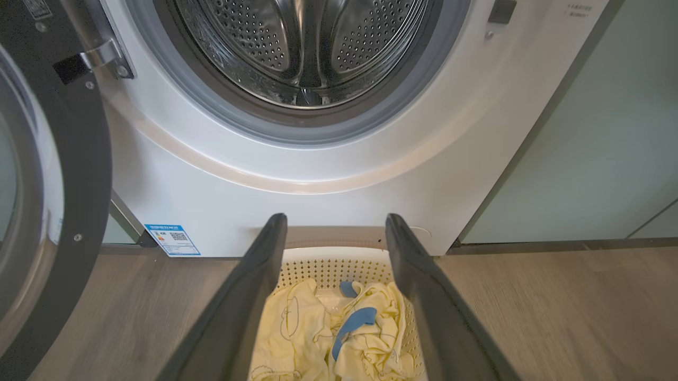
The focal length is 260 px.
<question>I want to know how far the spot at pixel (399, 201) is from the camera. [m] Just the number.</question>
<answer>0.432</answer>
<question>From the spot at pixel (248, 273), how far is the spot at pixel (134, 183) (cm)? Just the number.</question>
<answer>42.2</answer>
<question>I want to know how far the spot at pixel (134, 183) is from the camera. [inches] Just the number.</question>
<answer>15.2</answer>
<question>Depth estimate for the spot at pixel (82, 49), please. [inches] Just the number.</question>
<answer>8.9</answer>
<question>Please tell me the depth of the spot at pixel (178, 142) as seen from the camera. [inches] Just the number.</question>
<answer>13.7</answer>
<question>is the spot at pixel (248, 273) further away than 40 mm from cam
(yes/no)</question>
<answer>yes</answer>
